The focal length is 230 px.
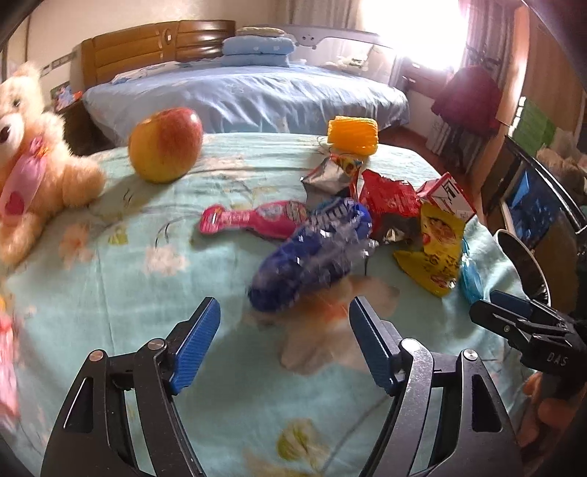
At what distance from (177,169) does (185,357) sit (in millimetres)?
210

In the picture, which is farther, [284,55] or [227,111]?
[284,55]

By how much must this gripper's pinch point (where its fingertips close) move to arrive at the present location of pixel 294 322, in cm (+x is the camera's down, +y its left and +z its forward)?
(1.9, -0.8, 1.2)

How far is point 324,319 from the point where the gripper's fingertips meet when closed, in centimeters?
3.7

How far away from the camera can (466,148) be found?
5.323 ft

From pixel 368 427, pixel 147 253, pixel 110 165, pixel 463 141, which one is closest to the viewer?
pixel 368 427

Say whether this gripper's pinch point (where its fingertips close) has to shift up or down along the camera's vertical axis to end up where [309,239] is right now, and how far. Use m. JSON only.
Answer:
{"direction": "up", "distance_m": 0.036}

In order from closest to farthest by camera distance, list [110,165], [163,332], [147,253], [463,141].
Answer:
[163,332]
[147,253]
[110,165]
[463,141]

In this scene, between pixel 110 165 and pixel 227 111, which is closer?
pixel 110 165

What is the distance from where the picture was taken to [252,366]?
0.121 m

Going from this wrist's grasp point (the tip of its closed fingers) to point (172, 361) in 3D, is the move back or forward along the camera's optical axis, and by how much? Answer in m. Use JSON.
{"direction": "back", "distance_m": 0.063}

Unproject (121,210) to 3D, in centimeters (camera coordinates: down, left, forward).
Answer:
(-3.3, 17.3, 19.8)

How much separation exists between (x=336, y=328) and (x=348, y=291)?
3.2cm

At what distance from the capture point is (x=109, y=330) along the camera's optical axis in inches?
4.60

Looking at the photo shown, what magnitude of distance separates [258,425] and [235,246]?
0.133 metres

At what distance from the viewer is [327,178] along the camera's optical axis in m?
0.185

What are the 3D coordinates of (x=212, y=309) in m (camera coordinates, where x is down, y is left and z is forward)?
(0.034, 0.035, 0.106)

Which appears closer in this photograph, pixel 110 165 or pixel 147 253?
pixel 147 253

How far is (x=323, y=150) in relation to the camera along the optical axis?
31.6 centimetres

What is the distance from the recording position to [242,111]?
0.393 m

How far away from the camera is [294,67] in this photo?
1377mm

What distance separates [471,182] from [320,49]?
1.921m

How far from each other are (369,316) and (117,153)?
1.336ft

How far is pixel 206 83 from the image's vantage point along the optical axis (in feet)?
1.260

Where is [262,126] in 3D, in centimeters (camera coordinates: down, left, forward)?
(-23.6, 4.2, 42.1)

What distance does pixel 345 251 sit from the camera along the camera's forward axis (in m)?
0.140

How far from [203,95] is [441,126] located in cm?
241.7
